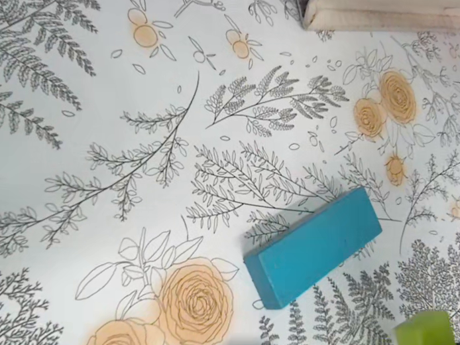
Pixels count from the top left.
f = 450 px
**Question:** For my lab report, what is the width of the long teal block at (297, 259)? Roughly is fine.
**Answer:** It's about 3 centimetres across.

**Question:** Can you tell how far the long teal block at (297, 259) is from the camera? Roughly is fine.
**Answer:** Roughly 23 centimetres.

